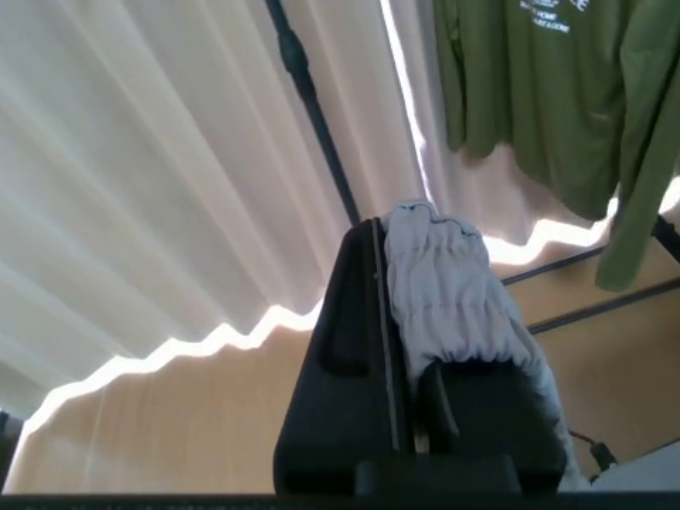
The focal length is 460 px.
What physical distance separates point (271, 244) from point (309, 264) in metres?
0.167

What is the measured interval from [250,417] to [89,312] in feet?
1.658

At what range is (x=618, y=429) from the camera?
0.971 metres

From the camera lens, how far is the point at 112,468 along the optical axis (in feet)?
4.353

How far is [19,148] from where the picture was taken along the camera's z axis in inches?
34.54

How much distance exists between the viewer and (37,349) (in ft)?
4.372

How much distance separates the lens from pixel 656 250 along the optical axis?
1.181 meters

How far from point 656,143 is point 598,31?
17.4 cm

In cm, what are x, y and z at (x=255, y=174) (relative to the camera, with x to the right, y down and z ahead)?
(-18.4, -17.6, 103.3)

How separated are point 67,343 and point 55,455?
1.195 feet

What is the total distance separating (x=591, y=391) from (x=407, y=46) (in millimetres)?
839

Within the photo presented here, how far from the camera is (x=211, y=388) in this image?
1.378 m

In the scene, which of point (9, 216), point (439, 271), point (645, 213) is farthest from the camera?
point (9, 216)

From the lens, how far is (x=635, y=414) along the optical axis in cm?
97.7

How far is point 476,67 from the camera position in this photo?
82.0 cm

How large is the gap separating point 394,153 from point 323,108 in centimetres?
18.5

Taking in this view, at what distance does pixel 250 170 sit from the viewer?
1020mm

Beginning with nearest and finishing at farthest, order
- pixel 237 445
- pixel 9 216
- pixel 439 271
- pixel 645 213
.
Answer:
pixel 439 271 < pixel 645 213 < pixel 9 216 < pixel 237 445

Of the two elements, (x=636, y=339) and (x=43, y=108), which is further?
(x=636, y=339)

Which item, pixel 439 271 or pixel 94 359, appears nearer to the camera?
pixel 439 271

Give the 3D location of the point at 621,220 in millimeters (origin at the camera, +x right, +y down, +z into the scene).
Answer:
(473, -59, 770)

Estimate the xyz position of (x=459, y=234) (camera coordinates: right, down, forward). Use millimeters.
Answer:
(26, -5, 103)

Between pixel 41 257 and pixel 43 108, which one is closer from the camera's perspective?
pixel 43 108
